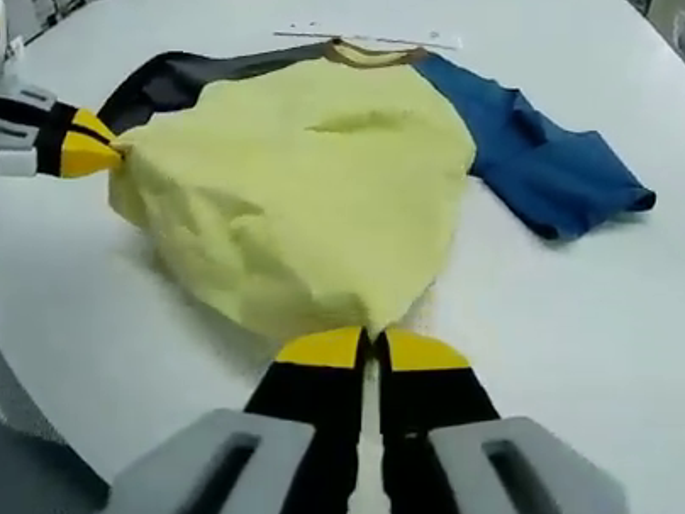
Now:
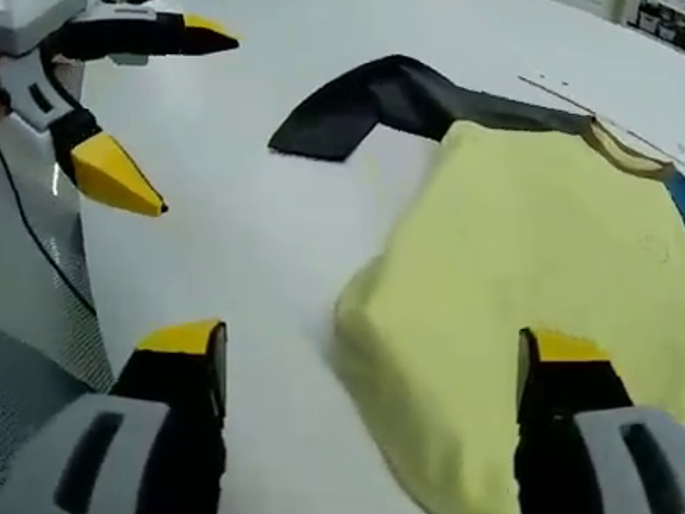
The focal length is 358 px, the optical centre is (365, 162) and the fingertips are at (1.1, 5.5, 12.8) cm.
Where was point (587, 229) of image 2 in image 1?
[328, 122]
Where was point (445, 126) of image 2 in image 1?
[198, 92]
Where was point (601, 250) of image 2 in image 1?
[343, 132]
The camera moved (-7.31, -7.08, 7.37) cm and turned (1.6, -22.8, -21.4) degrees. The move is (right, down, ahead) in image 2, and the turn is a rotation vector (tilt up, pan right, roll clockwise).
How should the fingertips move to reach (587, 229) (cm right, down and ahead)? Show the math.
Same point in image 1: (328, 122)
Lens distortion: too large to triangulate
Depth ≈ 25.3 cm
Right of the camera ≈ 18.4 cm
Down from the camera ≈ 5.6 cm
From the fingertips = (right, down, depth) − fingertips = (18.4, 5.6, 25.3) − (1.1, 5.5, 12.8) = (17.3, 0.1, 12.5) cm
Between the fingers? no
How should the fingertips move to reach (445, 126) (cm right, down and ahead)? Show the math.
Same point in image 1: (198, 92)
Lens distortion: too large to triangulate
Depth ≈ 36.1 cm
Right of the camera ≈ 8.2 cm
Down from the camera ≈ -3.7 cm
From the fingertips = (right, down, depth) − fingertips = (8.2, -3.7, 36.1) − (1.1, 5.5, 12.8) = (7.1, -9.2, 23.3) cm
Between the fingers? no
